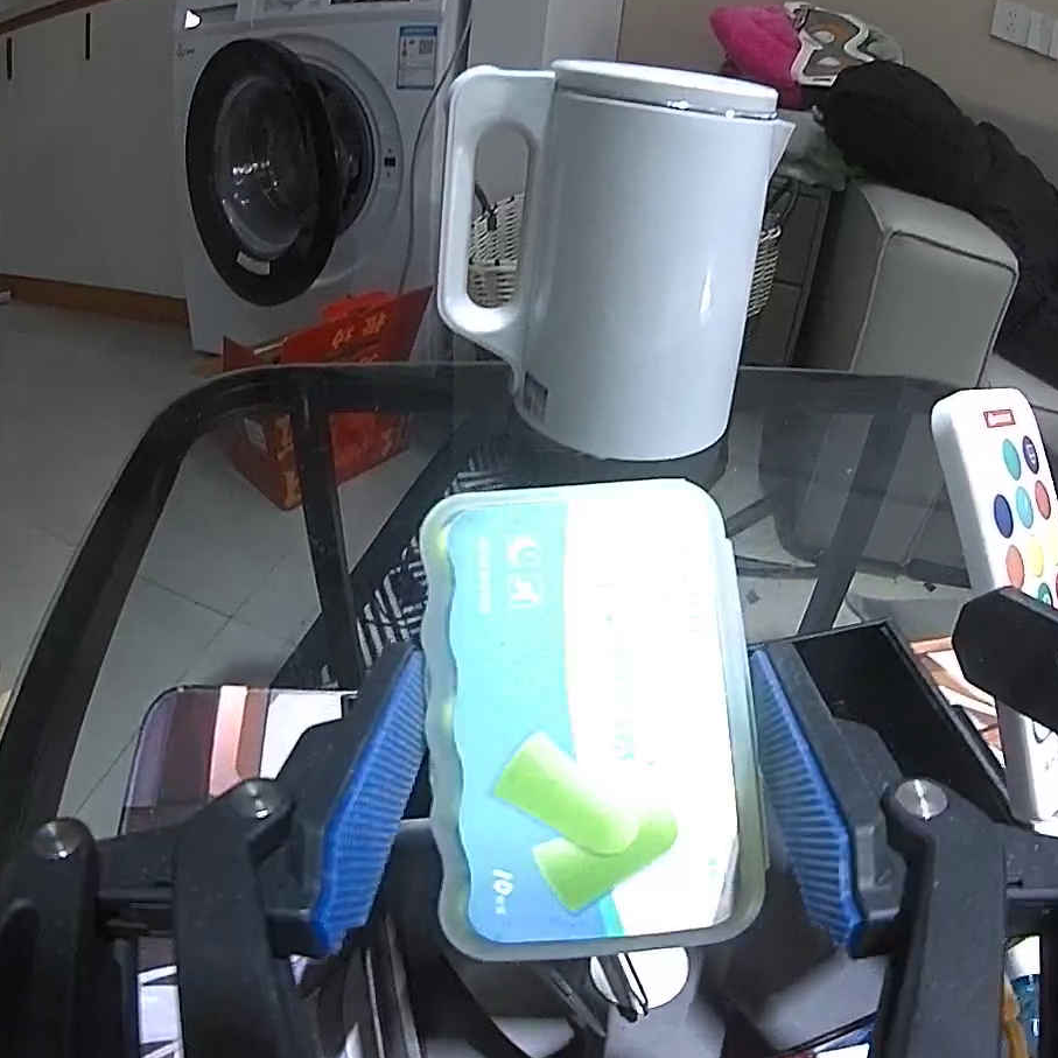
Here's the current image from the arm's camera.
What's the minimum gripper opening that fits around the white kettle at 615,257? Measure in cm.
18.5 cm
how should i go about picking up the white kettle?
grip it firmly by its handle and keep it upright in case there's water inside.
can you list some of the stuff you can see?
kettle, plastic case, remote, washing machine, red box, glass table
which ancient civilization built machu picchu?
the inca
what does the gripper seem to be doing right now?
grasping a small plastic case
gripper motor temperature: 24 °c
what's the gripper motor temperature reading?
the gripper motor is at 24 °c.
